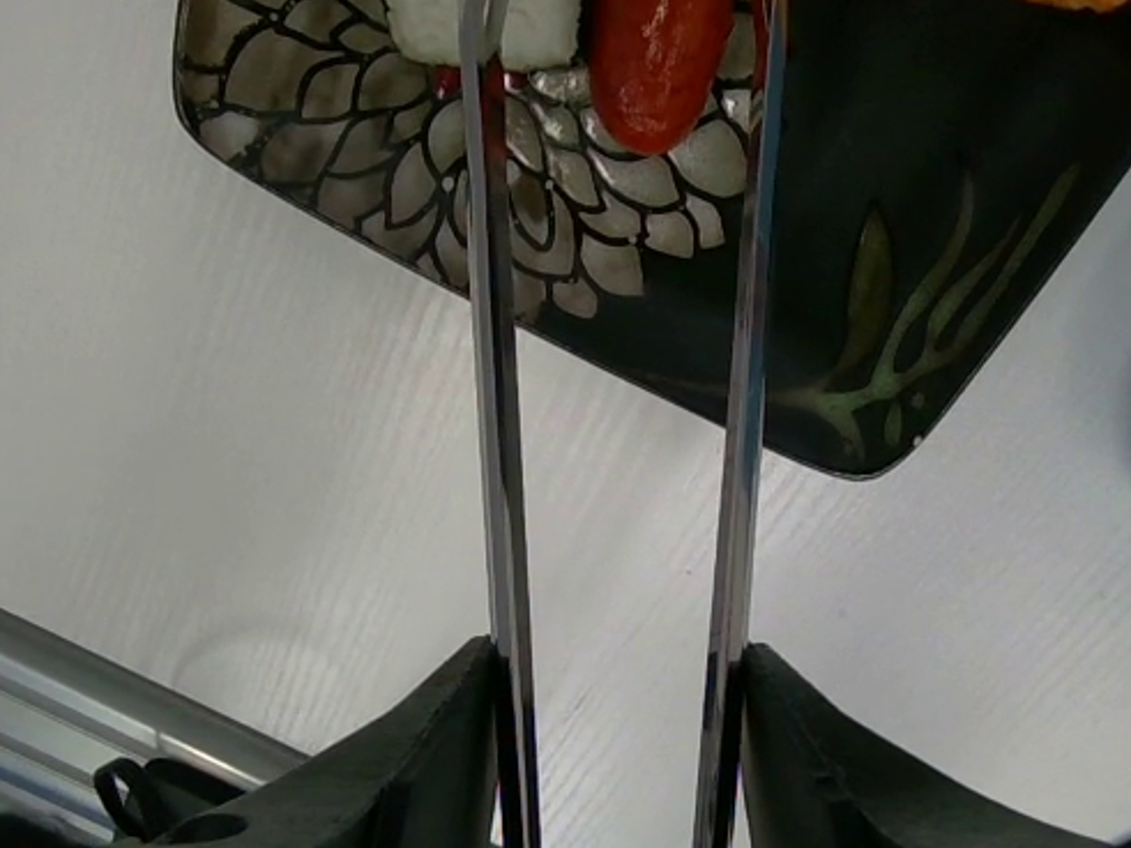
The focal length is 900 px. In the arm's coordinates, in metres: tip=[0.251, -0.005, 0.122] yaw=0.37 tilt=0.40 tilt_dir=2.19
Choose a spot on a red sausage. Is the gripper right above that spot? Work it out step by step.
Red sausage: pixel (657, 35)
Spot straight below the gripper: (674, 431)
Error right in the picture ≈ -0.004 m
Error up in the picture ≈ 0.096 m
Picture right, in the arm's axes = (cos(yaw), sin(yaw)) = (cos(0.37), sin(0.37)) = (0.932, 0.362)
Picture up, in the arm's axes = (-sin(yaw), cos(yaw)) = (-0.362, 0.932)
Move = error right × picture right + error up × picture up = -0.004 × (0.932, 0.362) + 0.096 × (-0.362, 0.932) = (-0.038, 0.088) m
Target = tip + move = (0.251, -0.005) + (-0.038, 0.088) = (0.213, 0.083) m
Length of the move = √((-0.038)² + 0.088²) = 0.096 m
Lined up (within 0.02 m)? 0.096 ≥ 0.02, so no
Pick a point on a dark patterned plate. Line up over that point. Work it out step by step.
Dark patterned plate: pixel (968, 120)
Spot straight below the gripper: (674, 431)
Error right in the picture ≈ 0.063 m
Error up in the picture ≈ 0.081 m
Picture right, in the arm's axes = (cos(yaw), sin(yaw)) = (cos(0.37), sin(0.37)) = (0.932, 0.362)
Picture up, in the arm's axes = (-sin(yaw), cos(yaw)) = (-0.362, 0.932)
Move = error right × picture right + error up × picture up = 0.063 × (0.932, 0.362) + 0.081 × (-0.362, 0.932) = (0.029, 0.098) m
Target = tip + move = (0.251, -0.005) + (0.029, 0.098) = (0.280, 0.093) m
Length of the move = √(0.029² + 0.098²) = 0.102 m
Lined up before the move (within 0.02 m)? 0.102 ≥ 0.02, so no
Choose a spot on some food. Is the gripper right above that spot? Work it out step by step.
Food: pixel (537, 40)
Spot straight below the gripper: (674, 431)
Error right in the picture ≈ -0.028 m
Error up in the picture ≈ 0.094 m
Picture right, in the arm's axes = (cos(yaw), sin(yaw)) = (cos(0.37), sin(0.37)) = (0.932, 0.362)
Picture up, in the arm's axes = (-sin(yaw), cos(yaw)) = (-0.362, 0.932)
Move = error right × picture right + error up × picture up = -0.028 × (0.932, 0.362) + 0.094 × (-0.362, 0.932) = (-0.060, 0.077) m
Target = tip + move = (0.251, -0.005) + (-0.060, 0.077) = (0.191, 0.072) m
Length of the move = √((-0.060)² + 0.077²) = 0.098 m
Lined up (within 0.02 m)? 0.098 ≥ 0.02, so no
